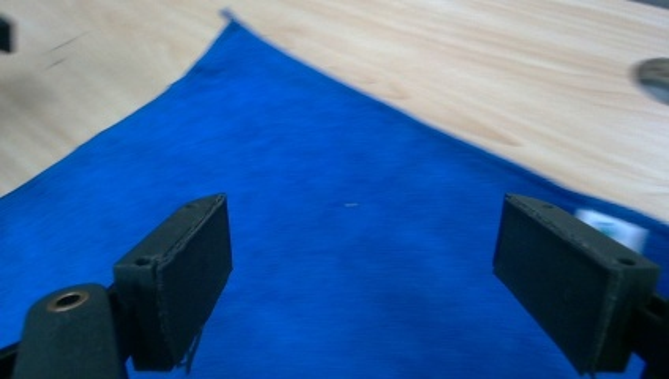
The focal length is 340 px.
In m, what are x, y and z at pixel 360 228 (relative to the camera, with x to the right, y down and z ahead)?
(0.013, 0.019, 0.171)

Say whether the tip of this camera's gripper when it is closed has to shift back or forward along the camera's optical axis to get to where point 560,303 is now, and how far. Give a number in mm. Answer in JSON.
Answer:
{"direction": "back", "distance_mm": 38}

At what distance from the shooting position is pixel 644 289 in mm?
62

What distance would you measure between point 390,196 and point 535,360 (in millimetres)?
93

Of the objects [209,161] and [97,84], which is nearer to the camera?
[209,161]

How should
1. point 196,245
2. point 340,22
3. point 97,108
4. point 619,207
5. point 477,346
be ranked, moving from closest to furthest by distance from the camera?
point 196,245
point 477,346
point 619,207
point 97,108
point 340,22

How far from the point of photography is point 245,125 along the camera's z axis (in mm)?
215

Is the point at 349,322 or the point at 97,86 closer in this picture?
the point at 349,322

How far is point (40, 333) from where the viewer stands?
5.1cm

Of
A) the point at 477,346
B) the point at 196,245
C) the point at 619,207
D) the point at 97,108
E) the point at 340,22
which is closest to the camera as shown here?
the point at 196,245

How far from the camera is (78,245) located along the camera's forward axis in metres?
0.176

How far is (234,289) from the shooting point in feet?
0.516

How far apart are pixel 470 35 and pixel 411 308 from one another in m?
0.209

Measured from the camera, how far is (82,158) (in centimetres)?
20.9

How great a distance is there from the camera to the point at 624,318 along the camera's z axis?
0.064 m

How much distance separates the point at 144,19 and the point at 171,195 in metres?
0.199

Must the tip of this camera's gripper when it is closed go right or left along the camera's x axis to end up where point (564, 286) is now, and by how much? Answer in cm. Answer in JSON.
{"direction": "right", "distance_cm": 4.1}

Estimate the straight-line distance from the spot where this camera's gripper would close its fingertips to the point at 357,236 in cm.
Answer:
5.9

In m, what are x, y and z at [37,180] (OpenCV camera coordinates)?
(-0.176, -0.005, 0.202)

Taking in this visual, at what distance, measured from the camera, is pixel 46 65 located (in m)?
0.267

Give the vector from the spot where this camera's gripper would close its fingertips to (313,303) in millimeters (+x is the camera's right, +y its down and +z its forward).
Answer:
(-18, 44, 40)

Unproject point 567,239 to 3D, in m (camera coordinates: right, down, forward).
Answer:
(0.049, 0.011, 0.072)

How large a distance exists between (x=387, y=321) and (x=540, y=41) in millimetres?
228

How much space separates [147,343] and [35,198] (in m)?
0.189

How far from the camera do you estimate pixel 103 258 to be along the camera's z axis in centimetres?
17.1

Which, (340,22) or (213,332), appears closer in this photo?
(213,332)

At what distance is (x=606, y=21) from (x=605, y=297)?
28.4cm
